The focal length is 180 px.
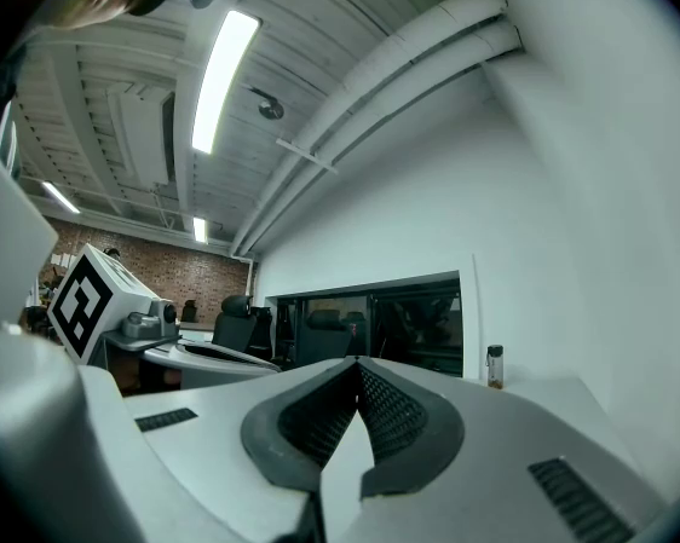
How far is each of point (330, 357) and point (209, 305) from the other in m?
3.90

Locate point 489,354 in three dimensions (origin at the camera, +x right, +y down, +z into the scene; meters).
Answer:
(0.653, 0.375, 0.615)

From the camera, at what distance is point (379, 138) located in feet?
4.74

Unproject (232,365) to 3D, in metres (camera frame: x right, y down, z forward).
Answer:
(-0.084, 0.073, 0.123)

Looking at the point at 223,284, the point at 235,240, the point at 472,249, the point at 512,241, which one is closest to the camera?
the point at 512,241

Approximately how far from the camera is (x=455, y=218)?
0.98 m

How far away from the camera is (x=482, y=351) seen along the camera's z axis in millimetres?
746

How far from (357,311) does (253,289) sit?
3368 millimetres

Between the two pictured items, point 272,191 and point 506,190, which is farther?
point 272,191

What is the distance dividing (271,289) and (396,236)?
2.67 meters

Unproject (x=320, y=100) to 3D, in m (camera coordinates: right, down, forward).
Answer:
(-0.204, -1.489, 1.250)

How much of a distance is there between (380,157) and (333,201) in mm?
774

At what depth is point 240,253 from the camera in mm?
4302

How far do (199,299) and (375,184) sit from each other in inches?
176.82

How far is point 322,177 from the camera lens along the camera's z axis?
2.04 meters

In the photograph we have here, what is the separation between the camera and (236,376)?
0.11 metres

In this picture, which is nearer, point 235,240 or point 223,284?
point 235,240

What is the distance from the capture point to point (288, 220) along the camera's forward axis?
312.8 centimetres

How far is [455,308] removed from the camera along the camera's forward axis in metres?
1.25

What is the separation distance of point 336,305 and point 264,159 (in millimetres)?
2024

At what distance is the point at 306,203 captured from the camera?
260.7 cm

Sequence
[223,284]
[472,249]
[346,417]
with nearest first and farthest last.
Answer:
1. [346,417]
2. [472,249]
3. [223,284]

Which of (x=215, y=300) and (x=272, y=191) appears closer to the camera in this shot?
(x=272, y=191)
